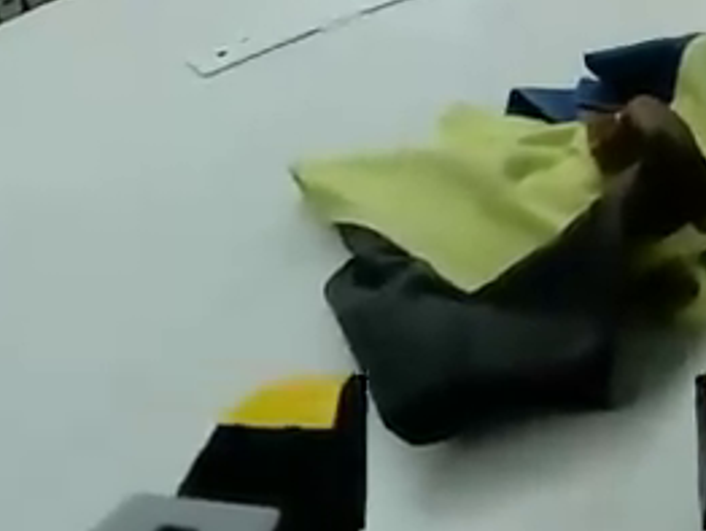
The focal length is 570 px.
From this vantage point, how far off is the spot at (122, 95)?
48 centimetres
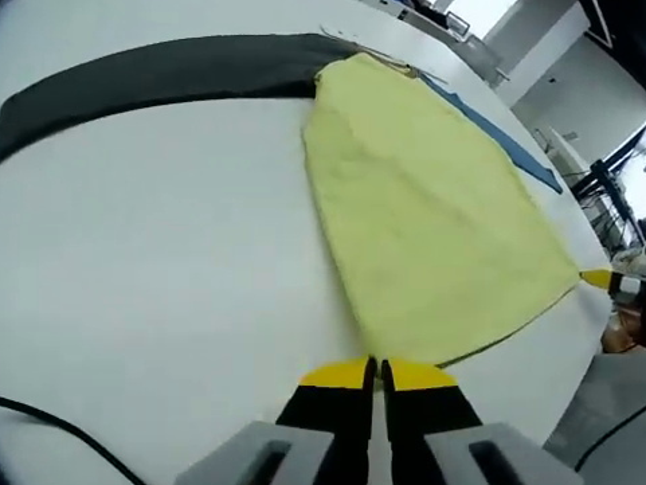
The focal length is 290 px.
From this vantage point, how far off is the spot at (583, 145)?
289 centimetres
